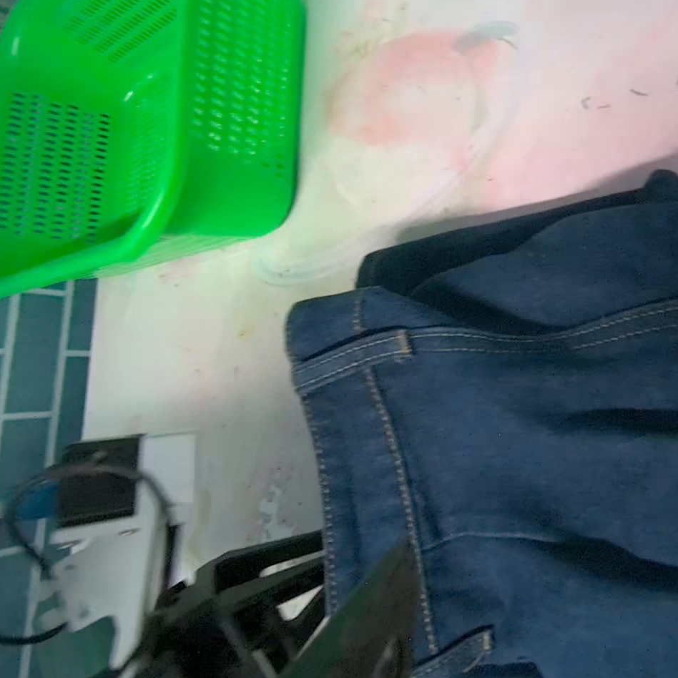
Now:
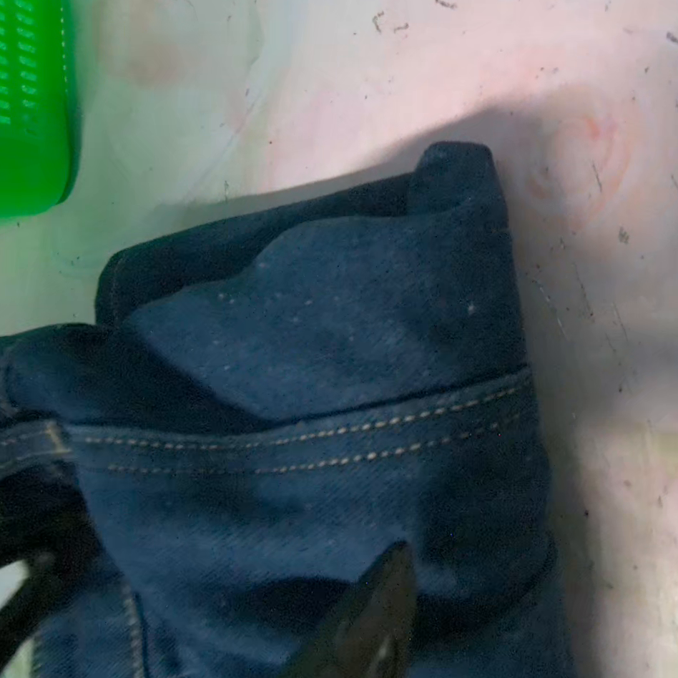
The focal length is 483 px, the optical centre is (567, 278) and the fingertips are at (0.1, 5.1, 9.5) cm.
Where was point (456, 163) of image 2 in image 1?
[666, 183]
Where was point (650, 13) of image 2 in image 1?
out of view
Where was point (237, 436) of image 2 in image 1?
[546, 334]
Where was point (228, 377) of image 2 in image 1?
[534, 302]
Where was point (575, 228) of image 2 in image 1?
out of view
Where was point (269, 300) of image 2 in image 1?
[577, 251]
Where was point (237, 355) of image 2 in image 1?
[551, 285]
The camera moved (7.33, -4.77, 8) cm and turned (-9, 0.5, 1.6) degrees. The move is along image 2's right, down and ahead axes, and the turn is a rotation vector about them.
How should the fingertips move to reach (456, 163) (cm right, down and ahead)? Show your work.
In image 1: (666, 183)
Lens distortion: small
Corrected for the turn = (666, 183) rotated by (9, -0.5, -1.6) degrees = (662, 98)
Shift in x = 662 - 456 = 206 px
Pixels from centre = 662 - 567 = 95 px
Depth = (focal length * move right - pixels from centre * move ahead) / shift = (483 * 7.33 - 95 * 8) / 206 = (3540.39 - 760) / 206 = 2780.39 / 206 = 13.5 cm
Right of the camera ≈ -3.1 cm
Down from the camera ≈ -3.0 cm
From the fingertips = (right, down, depth) - fingertips = (-3.1, -3.0, 13.5) - (0.1, 5.1, 9.5) = (-3.2, -8.1, 4.0) cm
Is that point where the fingertips would close? no
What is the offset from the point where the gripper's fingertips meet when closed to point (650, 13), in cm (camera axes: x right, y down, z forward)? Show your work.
In image 1: out of view, so can't triangulate
Estimated depth ≈ 13.0 cm
Right of the camera ≈ 2.2 cm
Down from the camera ≈ -6.7 cm
From the fingertips = (right, down, depth) - fingertips = (2.2, -6.7, 13.0) - (0.1, 5.1, 9.5) = (2.1, -11.8, 3.5) cm
Is that point where the fingertips would close? no
